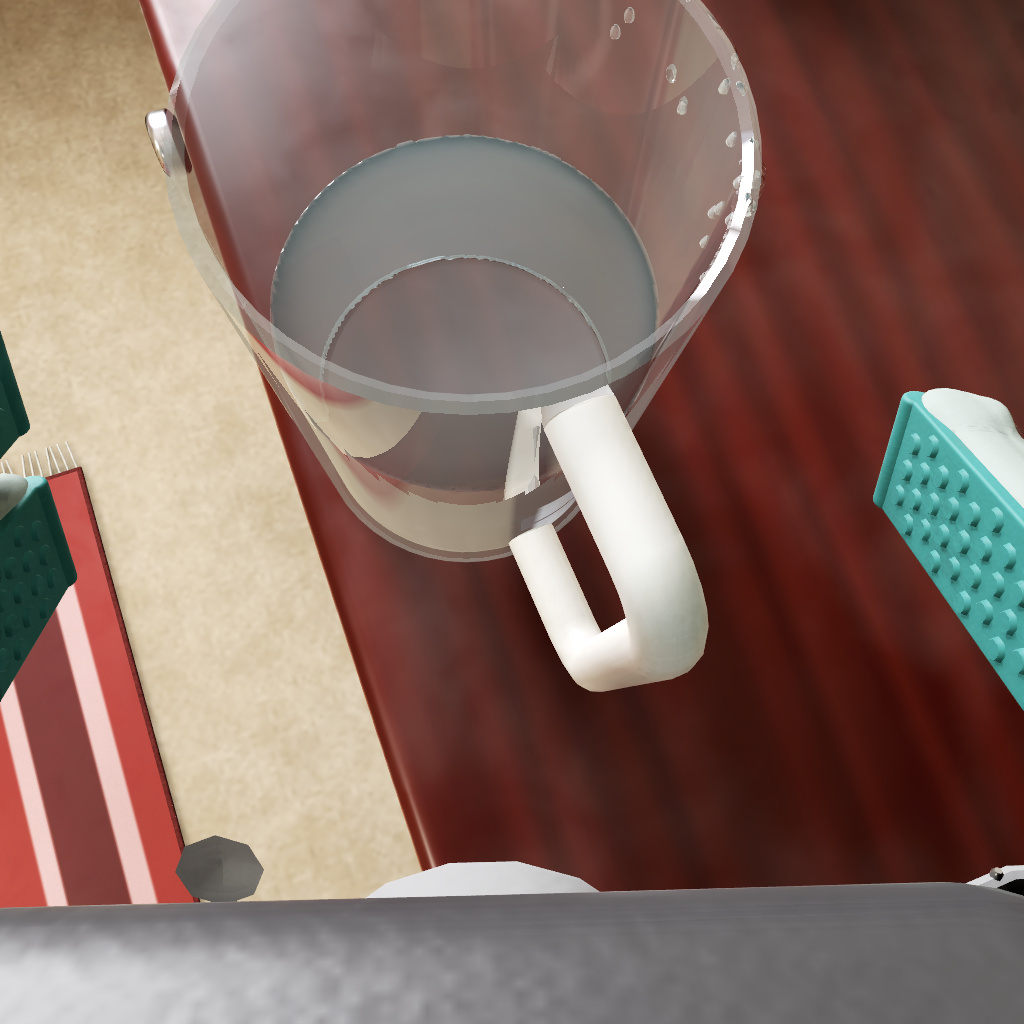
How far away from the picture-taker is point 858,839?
24.3 centimetres

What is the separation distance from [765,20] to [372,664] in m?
0.242

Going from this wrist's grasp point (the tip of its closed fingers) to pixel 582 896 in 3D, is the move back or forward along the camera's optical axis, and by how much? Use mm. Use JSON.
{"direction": "back", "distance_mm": 109}

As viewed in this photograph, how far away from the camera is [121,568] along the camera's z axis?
118.7 centimetres

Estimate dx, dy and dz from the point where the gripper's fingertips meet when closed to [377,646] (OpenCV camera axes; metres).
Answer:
(-0.030, 0.045, 0.117)

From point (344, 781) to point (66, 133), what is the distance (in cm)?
99.7

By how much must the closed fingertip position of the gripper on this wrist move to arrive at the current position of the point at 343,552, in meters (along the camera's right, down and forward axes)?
(-0.041, 0.020, 0.123)

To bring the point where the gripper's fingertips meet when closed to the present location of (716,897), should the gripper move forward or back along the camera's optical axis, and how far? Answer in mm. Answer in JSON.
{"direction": "back", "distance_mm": 109}

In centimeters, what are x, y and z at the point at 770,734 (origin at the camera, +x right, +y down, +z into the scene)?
(6.9, 6.0, 24.9)

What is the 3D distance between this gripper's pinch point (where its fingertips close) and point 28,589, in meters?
0.063

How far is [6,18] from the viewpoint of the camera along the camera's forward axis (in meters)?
1.376

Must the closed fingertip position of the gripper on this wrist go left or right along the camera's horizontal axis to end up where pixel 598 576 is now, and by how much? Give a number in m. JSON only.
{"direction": "right", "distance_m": 0.030}

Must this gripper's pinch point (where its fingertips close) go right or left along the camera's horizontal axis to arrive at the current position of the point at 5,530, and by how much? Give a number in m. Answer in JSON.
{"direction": "left", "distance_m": 0.060}

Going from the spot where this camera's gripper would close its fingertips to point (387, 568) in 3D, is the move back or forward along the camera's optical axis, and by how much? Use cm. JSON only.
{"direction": "forward", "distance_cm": 12.2}

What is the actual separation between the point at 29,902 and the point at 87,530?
0.445m

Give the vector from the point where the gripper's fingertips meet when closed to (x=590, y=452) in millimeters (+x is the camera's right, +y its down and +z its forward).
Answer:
(17, 1, 2)

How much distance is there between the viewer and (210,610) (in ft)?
3.870

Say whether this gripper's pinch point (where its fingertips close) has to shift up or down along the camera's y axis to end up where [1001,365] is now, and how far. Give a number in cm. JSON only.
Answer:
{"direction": "up", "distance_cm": 3.5}

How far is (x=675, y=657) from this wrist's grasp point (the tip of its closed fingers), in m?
0.043

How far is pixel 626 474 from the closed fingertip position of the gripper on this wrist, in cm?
2.2
